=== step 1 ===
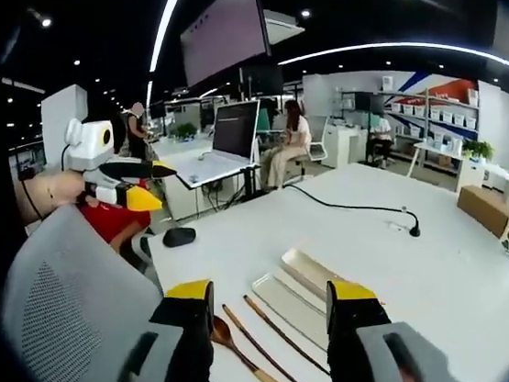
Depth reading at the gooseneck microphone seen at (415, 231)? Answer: 0.41 meters.
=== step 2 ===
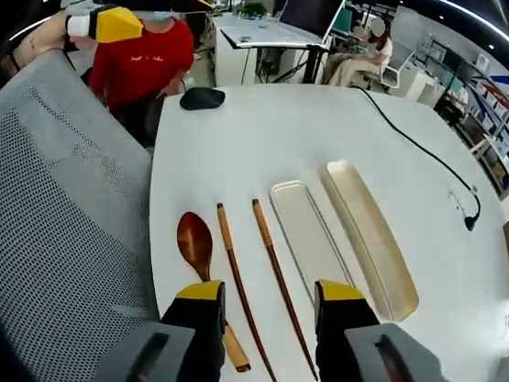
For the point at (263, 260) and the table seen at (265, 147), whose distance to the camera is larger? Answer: The table seen at (265, 147).
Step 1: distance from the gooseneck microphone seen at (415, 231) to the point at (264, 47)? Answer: 0.70 meters.
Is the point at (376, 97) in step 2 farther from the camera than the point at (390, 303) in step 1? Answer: Yes.
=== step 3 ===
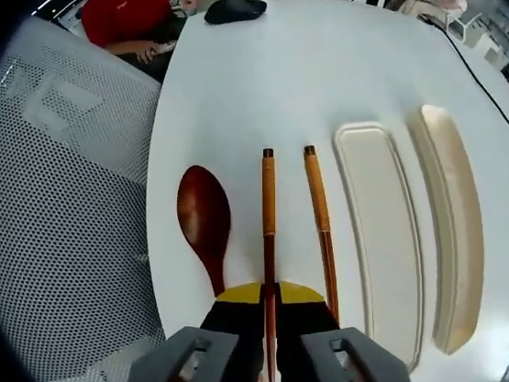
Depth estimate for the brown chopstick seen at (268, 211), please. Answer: 0.13 meters.
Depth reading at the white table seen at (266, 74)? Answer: 0.17 meters.
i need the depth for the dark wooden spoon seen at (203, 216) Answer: 0.13 meters.
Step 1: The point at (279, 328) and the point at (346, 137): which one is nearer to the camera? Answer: The point at (279, 328).
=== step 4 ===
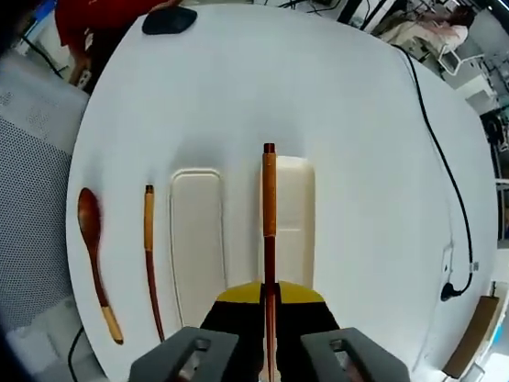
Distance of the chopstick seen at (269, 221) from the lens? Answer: 0.12 meters.
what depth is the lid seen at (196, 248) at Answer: 0.17 meters.
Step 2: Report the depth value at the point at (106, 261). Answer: 0.15 meters.
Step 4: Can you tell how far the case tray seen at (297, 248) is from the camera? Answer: 0.17 meters.
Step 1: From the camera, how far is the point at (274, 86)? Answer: 2.12 meters.
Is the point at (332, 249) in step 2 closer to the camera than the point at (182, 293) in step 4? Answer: No.
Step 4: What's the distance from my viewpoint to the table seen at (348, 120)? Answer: 0.21 meters.
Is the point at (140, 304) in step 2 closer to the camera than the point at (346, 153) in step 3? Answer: No.
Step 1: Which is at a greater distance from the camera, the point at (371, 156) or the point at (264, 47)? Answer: The point at (371, 156).
